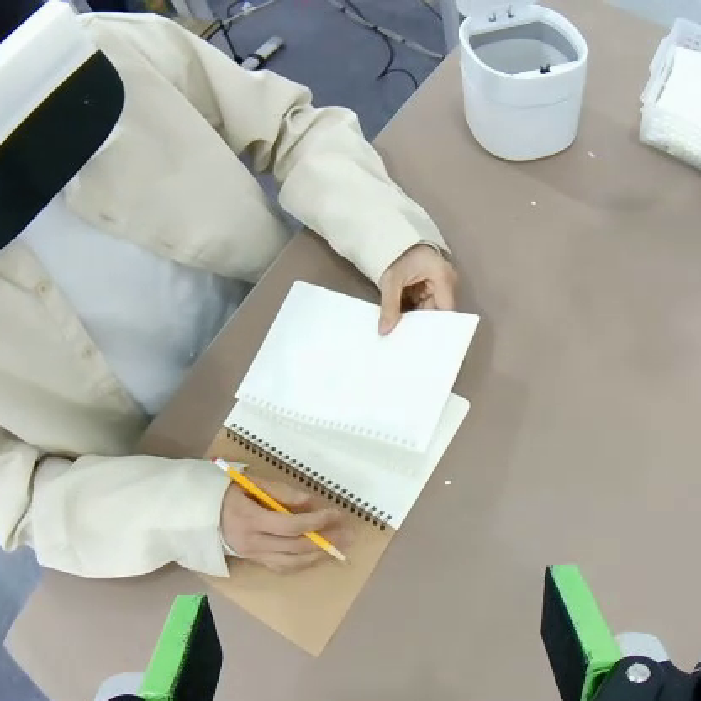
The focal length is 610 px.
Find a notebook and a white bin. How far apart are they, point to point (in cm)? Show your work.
Notebook: pixel (326, 374), depth ~ 58.3 cm
White bin: pixel (523, 54), depth ~ 59.9 cm
Difference in the image plane ~ 44.5 cm
Depth difference = 59.9 - 58.3 = 1.6 cm
Total distance = sqrt(difference in the image plane**2 + depth difference**2) = sqrt(44.5**2 + 1.6**2) = 44.5 cm
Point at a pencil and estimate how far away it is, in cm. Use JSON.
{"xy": [241, 479], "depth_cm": 54.5}
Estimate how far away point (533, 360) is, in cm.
57.2
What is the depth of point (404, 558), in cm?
54.3
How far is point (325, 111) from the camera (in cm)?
63.1
